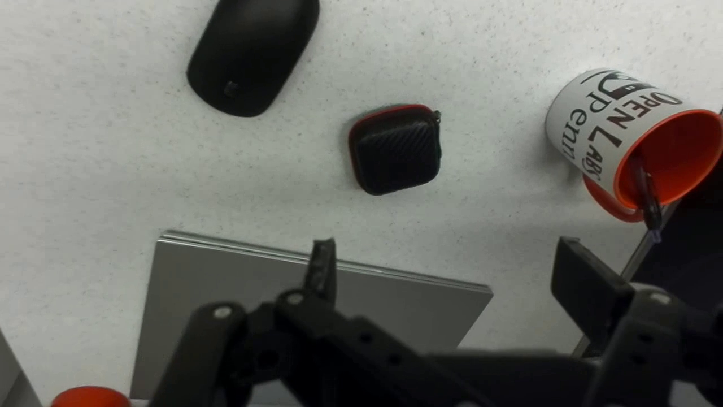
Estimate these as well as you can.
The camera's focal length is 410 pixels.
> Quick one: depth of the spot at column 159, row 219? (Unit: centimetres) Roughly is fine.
37
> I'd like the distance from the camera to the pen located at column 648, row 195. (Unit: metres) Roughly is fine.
0.32
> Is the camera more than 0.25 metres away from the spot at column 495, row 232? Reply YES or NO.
YES
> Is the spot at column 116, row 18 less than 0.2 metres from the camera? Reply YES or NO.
NO
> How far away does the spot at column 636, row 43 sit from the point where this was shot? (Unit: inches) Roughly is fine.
14
